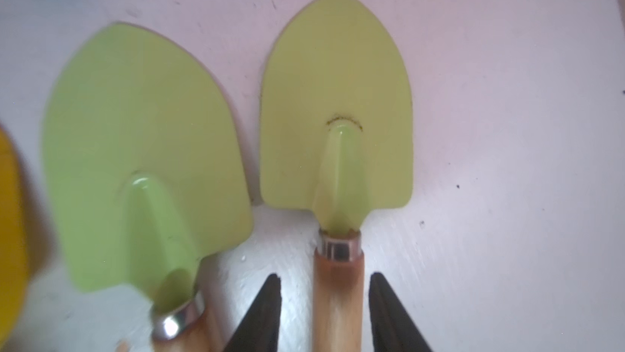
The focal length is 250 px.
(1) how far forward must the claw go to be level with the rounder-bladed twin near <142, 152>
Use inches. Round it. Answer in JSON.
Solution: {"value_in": 1}
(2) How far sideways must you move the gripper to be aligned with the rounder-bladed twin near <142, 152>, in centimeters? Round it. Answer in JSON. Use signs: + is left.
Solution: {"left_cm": 8}
